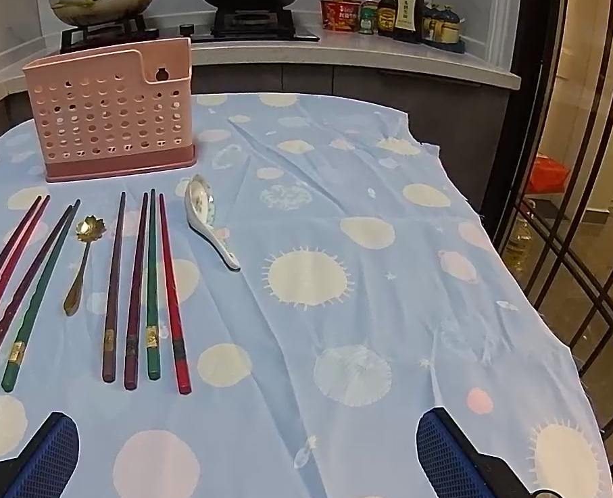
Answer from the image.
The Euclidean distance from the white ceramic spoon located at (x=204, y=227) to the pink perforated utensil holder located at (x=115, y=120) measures 18.2 cm.
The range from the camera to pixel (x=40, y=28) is 115.1 cm.
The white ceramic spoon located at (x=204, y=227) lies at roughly 34.8 cm from the camera.
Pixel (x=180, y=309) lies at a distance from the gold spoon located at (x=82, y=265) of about 10.3 cm.
